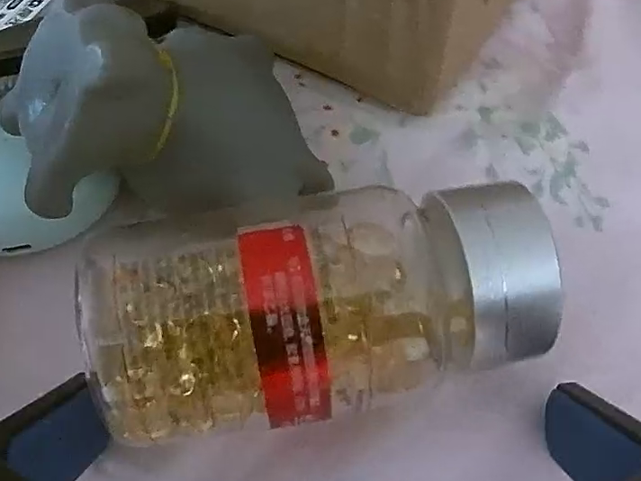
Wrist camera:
Operator: From what you can see, is the capsule bottle too wide to fit between fingers opened to 10 cm? Return a boolean.
Robot: False
Operator: what's the camera-frame offset from the capsule bottle at (309, 311) to the grey elephant at (156, 104) (left/right, up/down, forward/back)? Report lengths in centimetres.
Robot: Left: 3.1 cm, up: 3.9 cm, forward: 1.1 cm
